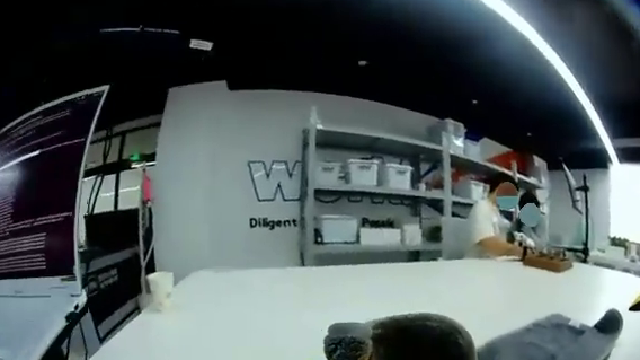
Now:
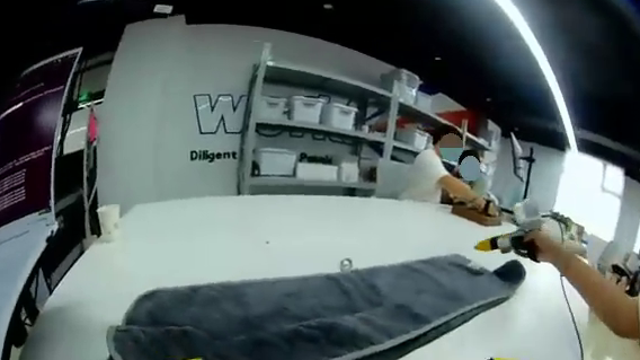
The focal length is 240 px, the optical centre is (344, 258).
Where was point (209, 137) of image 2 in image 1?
[267, 204]
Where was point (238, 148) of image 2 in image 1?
[298, 215]
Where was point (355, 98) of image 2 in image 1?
[407, 156]
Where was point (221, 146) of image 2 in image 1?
[280, 213]
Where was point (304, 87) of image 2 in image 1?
[356, 149]
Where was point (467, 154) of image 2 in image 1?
[525, 200]
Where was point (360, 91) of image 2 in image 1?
[410, 148]
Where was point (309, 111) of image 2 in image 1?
[365, 174]
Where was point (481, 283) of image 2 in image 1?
[587, 343]
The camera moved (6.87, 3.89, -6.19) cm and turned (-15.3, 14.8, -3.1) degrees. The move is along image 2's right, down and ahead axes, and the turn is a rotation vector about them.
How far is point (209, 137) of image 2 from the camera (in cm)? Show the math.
Same point in image 1: (267, 204)
Lens distortion: too large to triangulate
Estimated depth ≈ 199.6 cm
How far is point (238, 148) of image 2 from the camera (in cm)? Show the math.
Same point in image 1: (298, 215)
Lens distortion: too large to triangulate
Estimated depth ≈ 222.3 cm
